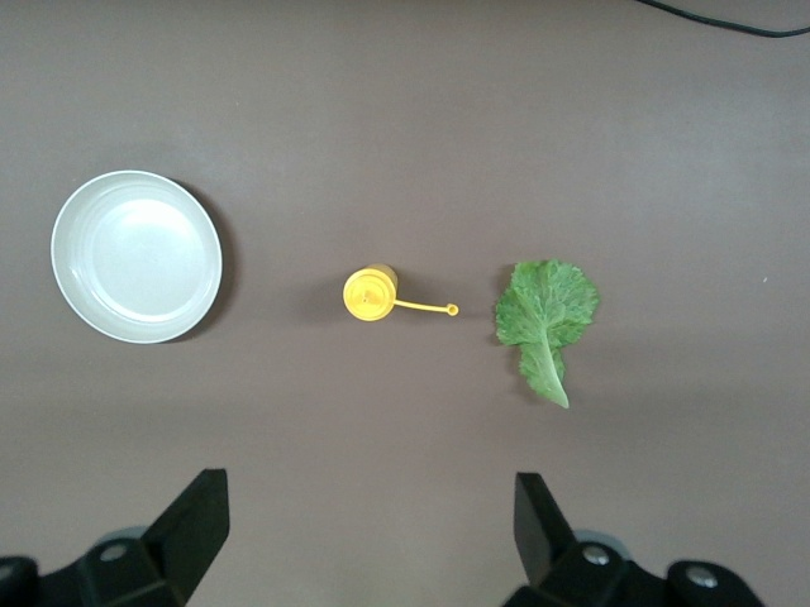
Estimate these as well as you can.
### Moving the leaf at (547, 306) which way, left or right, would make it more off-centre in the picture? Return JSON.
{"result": "right"}

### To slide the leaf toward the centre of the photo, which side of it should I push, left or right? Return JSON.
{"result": "right"}

